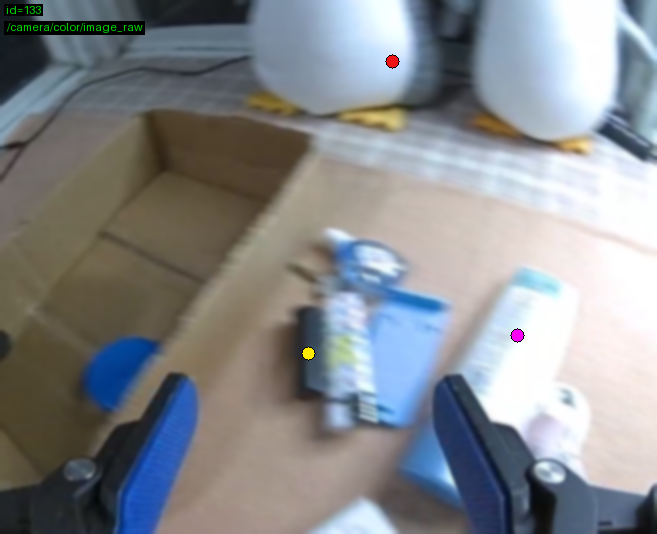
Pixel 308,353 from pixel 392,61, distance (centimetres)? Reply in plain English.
Going straight from pixel 308,353 to pixel 392,61 covers 24.1 cm.

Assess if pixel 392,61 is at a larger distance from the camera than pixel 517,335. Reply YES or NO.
YES

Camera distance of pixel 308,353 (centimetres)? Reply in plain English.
The range from the camera to pixel 308,353 is 23.3 cm.

